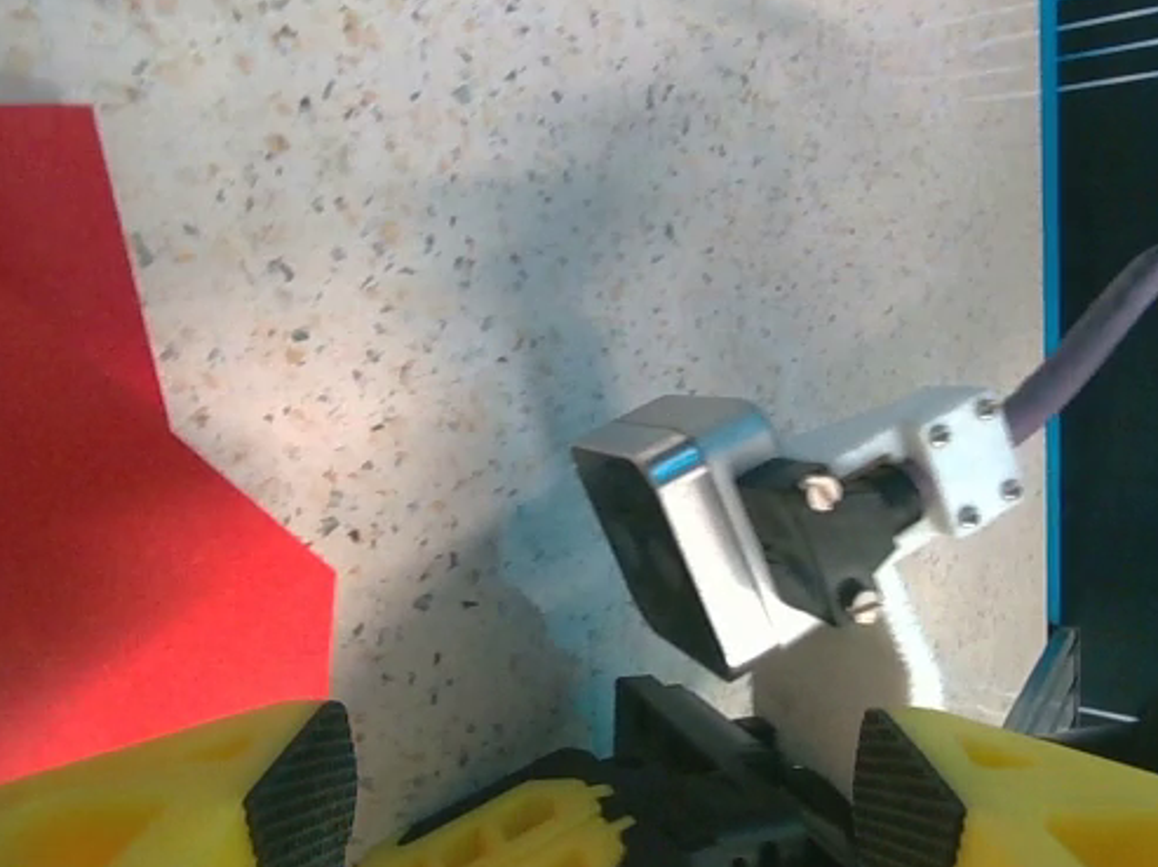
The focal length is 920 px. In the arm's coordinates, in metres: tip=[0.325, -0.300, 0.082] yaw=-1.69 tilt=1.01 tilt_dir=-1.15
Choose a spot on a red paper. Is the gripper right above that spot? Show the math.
Red paper: at (62, 590)
Spot straight below the gripper: (217, 631)
Offset right in the picture ≈ -0.021 m
Offset up in the picture ≈ 0.011 m
Picture right, in the arm's axes = (cos(yaw), sin(yaw)) = (cos(-1.69), sin(-1.69)) = (-0.119, -0.993)
Picture up, in the arm's axes = (-sin(yaw), cos(yaw)) = (0.993, -0.119)
Move = offset right * picture right + offset up * picture up = -0.021 * (-0.119, -0.993) + 0.011 * (0.993, -0.119) = (0.013, 0.020) m
New position = tip + move = (0.325, -0.300) + (0.013, 0.020) = (0.338, -0.280) m
Distance to move = sqrt(0.013^2 + 0.020^2) = 0.024 m
Lined up (within 0.02 m)? 0.024 >= 0.02, so no
